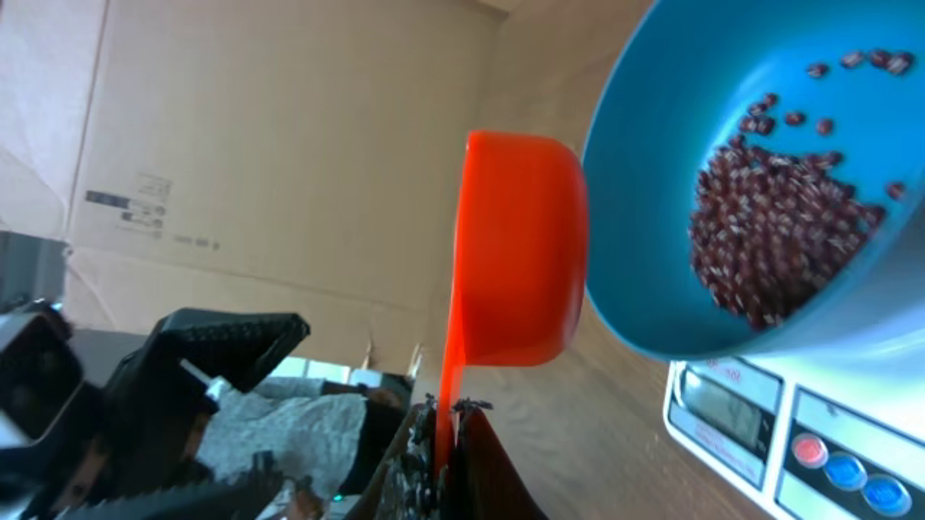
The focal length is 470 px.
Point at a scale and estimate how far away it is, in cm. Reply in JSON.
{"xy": [801, 425], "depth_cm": 20.1}
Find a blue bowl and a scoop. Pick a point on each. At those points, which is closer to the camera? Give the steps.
Blue bowl: pixel (717, 51), depth ~ 22.4 cm
Scoop: pixel (522, 214), depth ~ 9.9 cm
Compare the depths: 9.9 < 22.4
Answer: scoop
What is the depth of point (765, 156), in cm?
21.6
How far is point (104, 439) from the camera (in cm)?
22.1
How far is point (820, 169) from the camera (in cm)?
18.9
